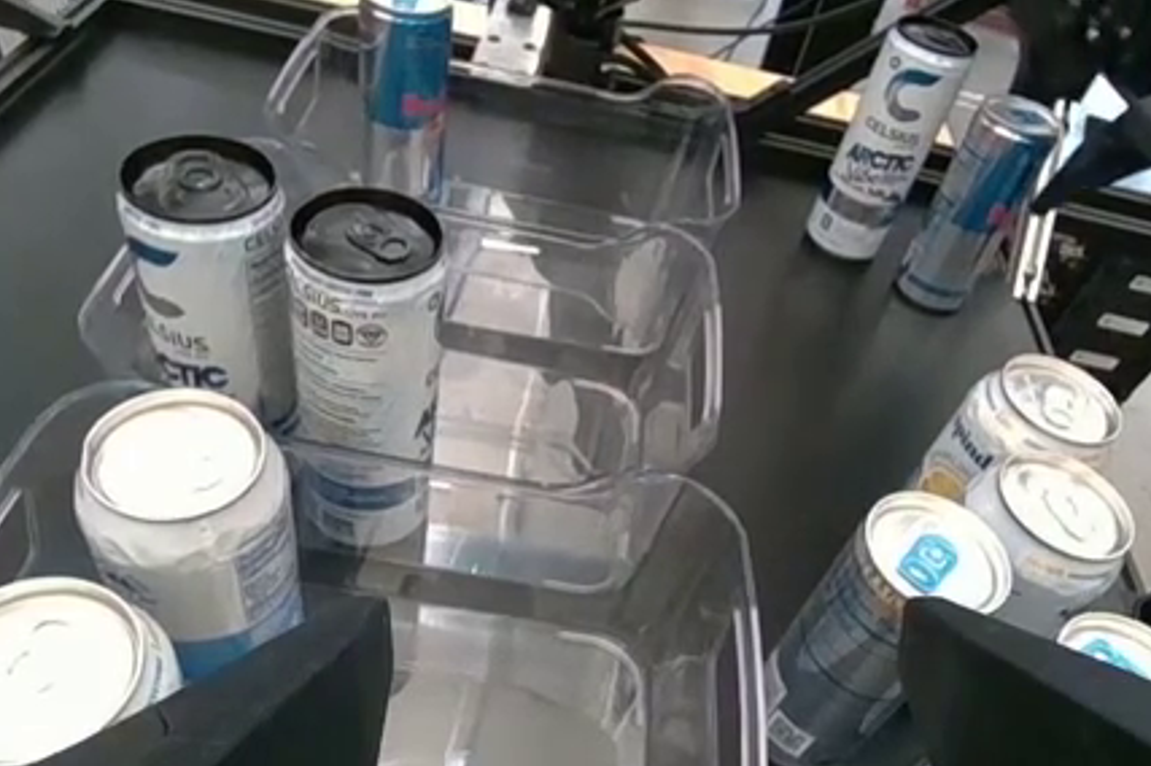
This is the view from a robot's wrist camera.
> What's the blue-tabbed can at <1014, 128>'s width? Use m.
Looks like 0.053 metres.
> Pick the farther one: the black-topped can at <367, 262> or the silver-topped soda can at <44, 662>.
My answer is the black-topped can.
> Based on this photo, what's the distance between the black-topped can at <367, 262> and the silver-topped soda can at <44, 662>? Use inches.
About 6.2 inches.
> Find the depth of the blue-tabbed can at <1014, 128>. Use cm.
Close to 52.6 centimetres.
